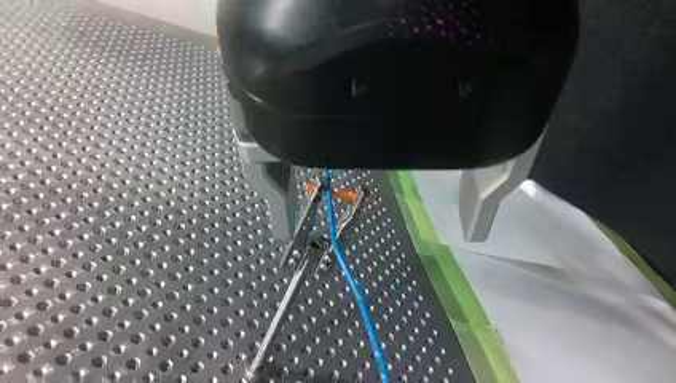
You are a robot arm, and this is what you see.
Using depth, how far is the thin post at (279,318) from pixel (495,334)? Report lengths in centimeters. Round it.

about 26 cm

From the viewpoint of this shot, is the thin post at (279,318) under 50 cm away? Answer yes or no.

yes

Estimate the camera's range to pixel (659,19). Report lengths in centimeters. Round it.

about 71 cm

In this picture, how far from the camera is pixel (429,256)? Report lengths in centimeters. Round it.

about 54 cm

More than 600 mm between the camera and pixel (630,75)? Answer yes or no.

yes

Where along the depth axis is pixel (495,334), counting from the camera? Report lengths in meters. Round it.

about 0.47 m

